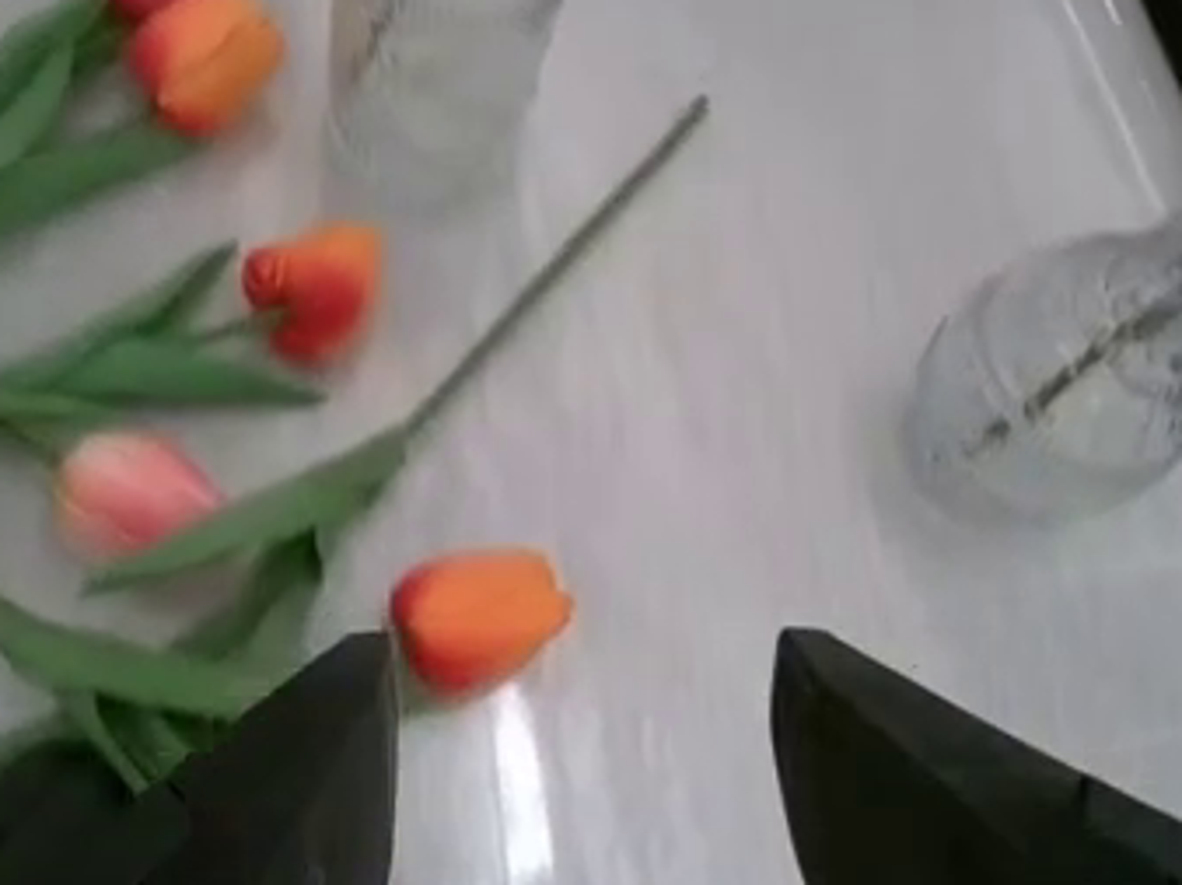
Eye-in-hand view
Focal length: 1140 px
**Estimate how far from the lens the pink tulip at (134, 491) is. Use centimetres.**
Roughly 27.4 cm.

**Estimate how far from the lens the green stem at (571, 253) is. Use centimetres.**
Roughly 35.7 cm.

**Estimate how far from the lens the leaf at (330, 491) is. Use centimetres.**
Roughly 29.7 cm.

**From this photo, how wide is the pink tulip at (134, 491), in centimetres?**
Roughly 3.8 cm.

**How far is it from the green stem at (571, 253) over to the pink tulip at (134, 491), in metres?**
Roughly 0.158 m.

